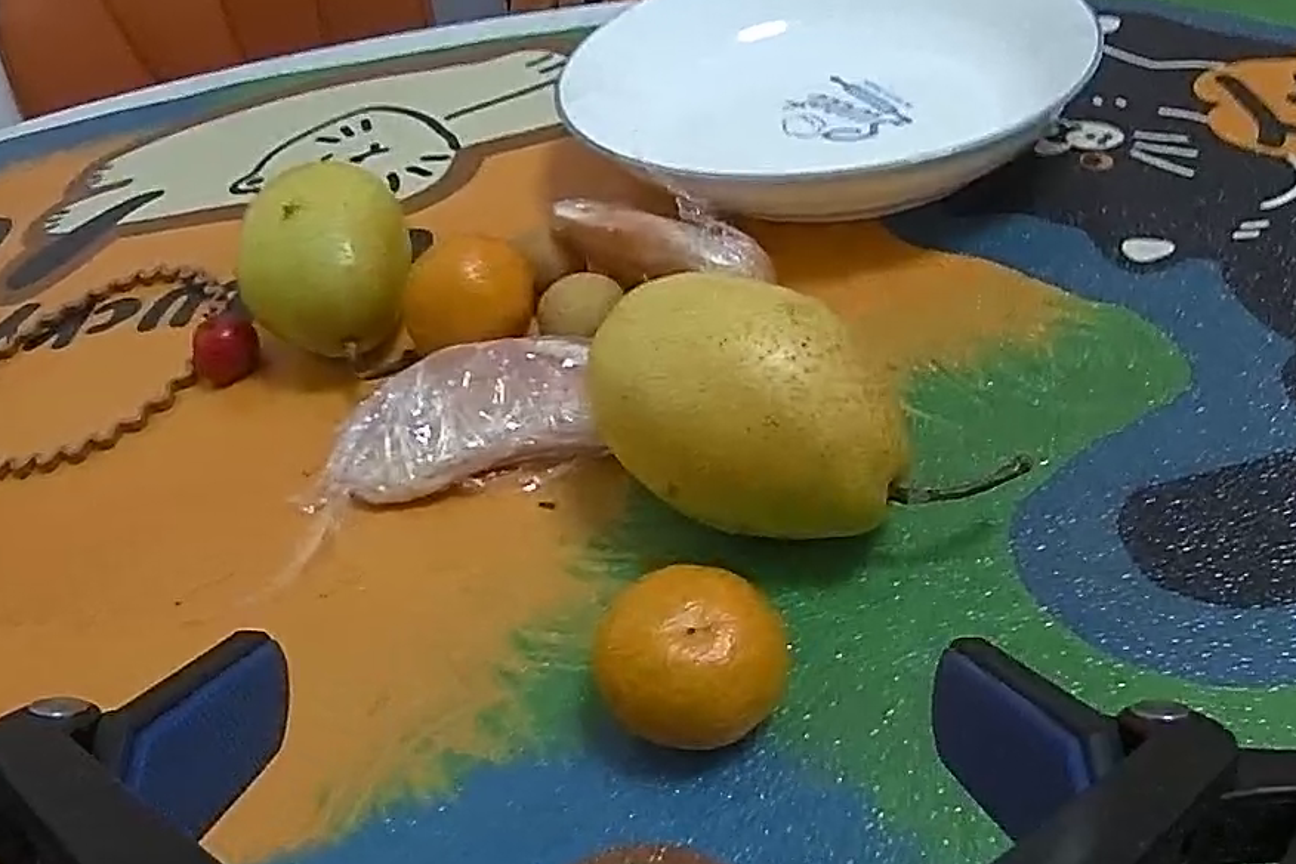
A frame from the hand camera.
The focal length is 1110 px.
What's the minimum gripper opening that fits around the mandarin?
(1) 15.8cm
(2) 4.2cm
(3) 6.5cm
(4) 10.1cm
2
Which is closer: the mandarin, the empty white plate?
(1) the empty white plate
(2) the mandarin
2
Tell me the distance from the viewpoint to the small red fruit.
(1) 66.3cm
(2) 118.8cm
(3) 37.0cm
3
